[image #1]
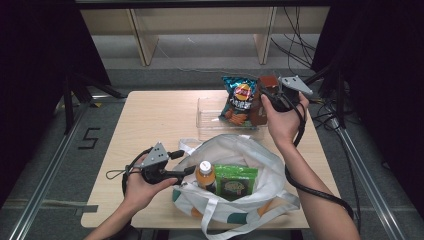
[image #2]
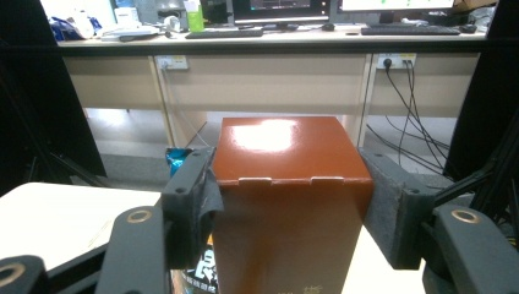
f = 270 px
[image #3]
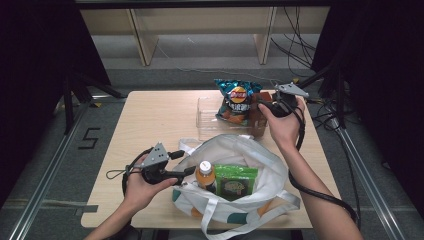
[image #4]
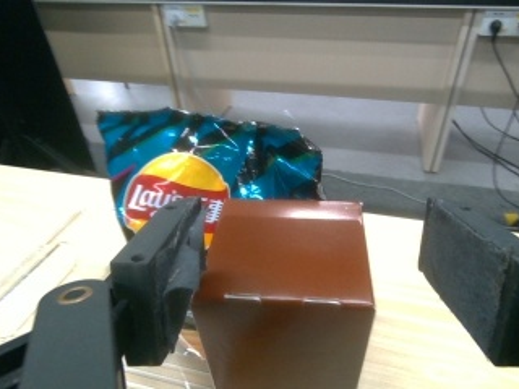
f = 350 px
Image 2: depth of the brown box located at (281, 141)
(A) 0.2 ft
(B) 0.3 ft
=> B
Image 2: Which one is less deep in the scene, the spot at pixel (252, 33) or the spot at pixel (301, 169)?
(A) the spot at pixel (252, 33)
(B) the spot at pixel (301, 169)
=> B
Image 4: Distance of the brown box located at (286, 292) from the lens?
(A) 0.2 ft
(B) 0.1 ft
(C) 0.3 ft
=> C
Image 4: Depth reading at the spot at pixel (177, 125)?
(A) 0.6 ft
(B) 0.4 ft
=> A
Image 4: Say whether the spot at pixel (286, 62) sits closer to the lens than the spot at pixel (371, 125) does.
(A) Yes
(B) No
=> A
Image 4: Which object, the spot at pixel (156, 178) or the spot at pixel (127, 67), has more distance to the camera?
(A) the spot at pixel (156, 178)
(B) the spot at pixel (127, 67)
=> B
